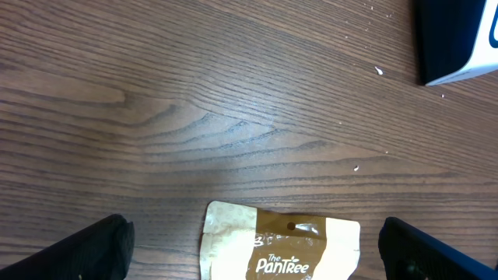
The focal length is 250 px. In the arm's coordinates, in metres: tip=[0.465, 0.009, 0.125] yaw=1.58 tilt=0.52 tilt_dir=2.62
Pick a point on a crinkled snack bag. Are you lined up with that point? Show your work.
Crinkled snack bag: pixel (265, 245)
Going straight down, the gripper lands at: (206, 177)
Offset right in the image: about 0.048 m
Offset up in the image: about -0.057 m
Image right, in the arm's axes = (cos(yaw), sin(yaw)) = (cos(1.58), sin(1.58)) = (-0.009, 1.000)
Image up, in the arm's axes = (-sin(yaw), cos(yaw)) = (-1.000, -0.009)
Move = offset right * image right + offset up * image up = 0.048 * (-0.009, 1.000) + (-0.057) * (-1.000, -0.009) = (0.057, 0.049) m
New position = tip + move = (0.465, 0.009) + (0.057, 0.049) = (0.522, 0.058) m
Length of the move = sqrt(0.057^2 + 0.049^2) = 0.075 m
Lined up (within 0.02 m)? 0.075 >= 0.02, so no
